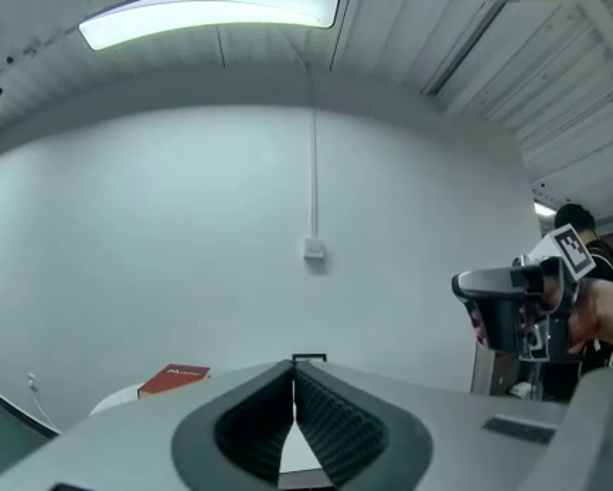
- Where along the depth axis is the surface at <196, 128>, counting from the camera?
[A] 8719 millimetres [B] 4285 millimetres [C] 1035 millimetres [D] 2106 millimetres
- C
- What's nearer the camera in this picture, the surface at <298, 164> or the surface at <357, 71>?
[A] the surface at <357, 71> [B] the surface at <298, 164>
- B
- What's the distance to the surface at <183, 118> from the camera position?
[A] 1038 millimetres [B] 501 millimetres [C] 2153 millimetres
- A
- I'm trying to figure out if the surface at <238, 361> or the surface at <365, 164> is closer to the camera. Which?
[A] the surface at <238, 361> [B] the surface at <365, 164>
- A
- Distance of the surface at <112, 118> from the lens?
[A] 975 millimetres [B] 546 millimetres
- A
